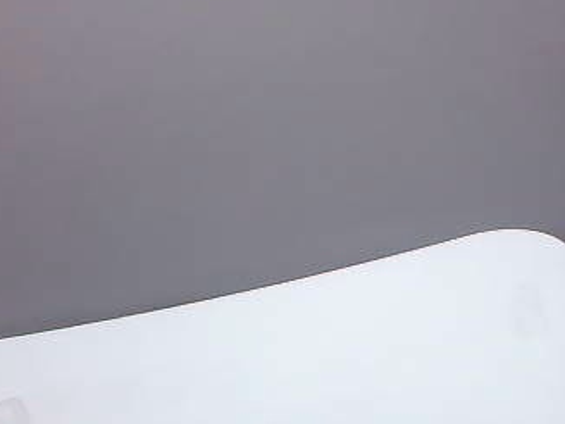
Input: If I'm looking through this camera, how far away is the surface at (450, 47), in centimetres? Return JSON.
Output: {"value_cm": 75}
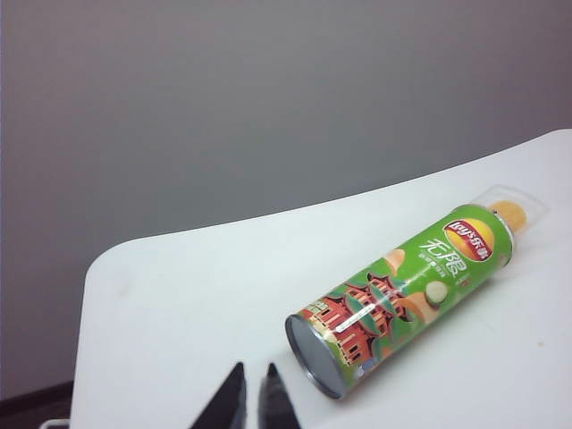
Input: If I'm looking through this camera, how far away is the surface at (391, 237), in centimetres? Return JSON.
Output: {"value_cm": 44}
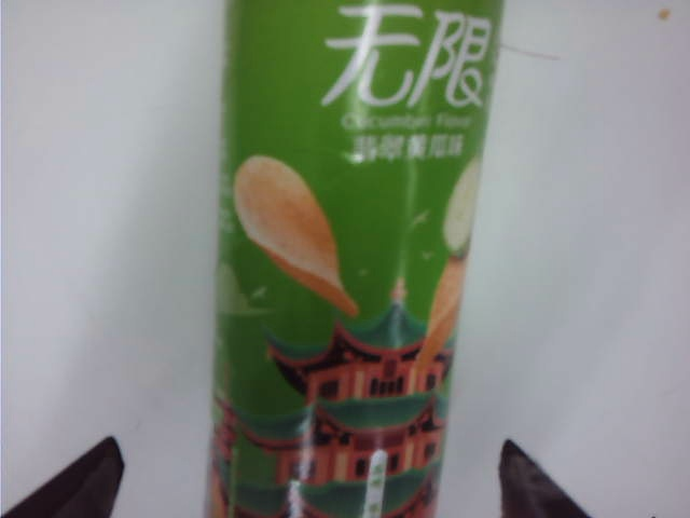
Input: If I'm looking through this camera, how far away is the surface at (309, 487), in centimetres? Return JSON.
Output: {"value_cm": 11}
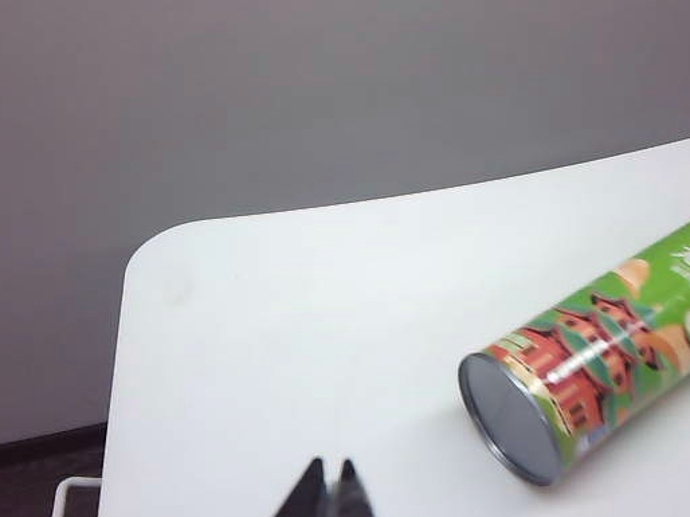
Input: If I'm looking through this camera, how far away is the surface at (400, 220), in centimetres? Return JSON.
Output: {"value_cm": 46}
